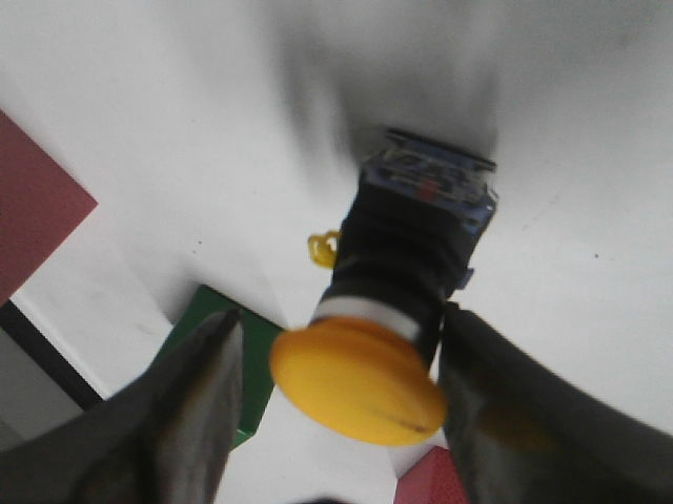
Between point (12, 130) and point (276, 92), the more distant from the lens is point (12, 130).
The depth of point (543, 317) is 176 millimeters.
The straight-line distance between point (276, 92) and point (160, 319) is 153 millimeters.
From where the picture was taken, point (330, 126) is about 150 millimeters away.
